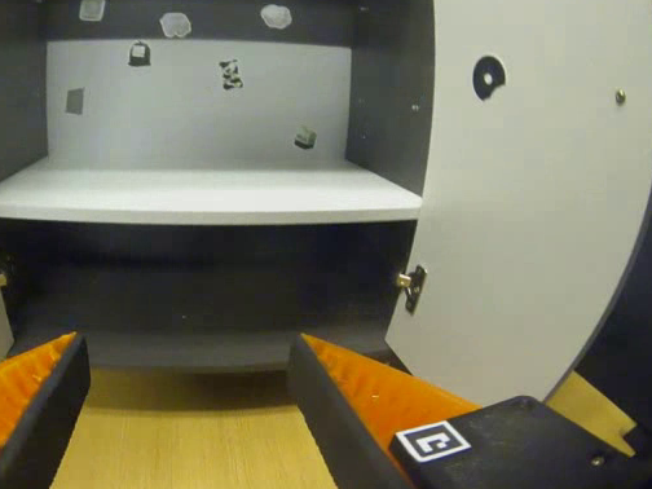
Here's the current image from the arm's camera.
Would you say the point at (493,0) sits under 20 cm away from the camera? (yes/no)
No.
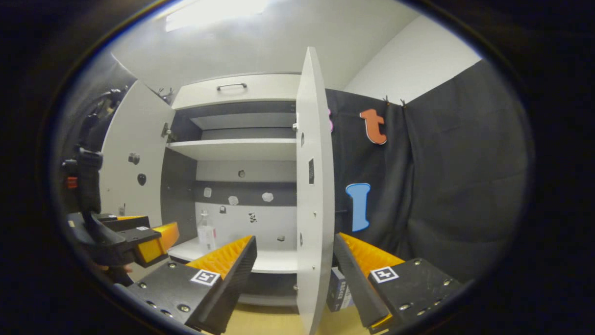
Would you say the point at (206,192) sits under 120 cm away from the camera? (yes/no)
Yes.
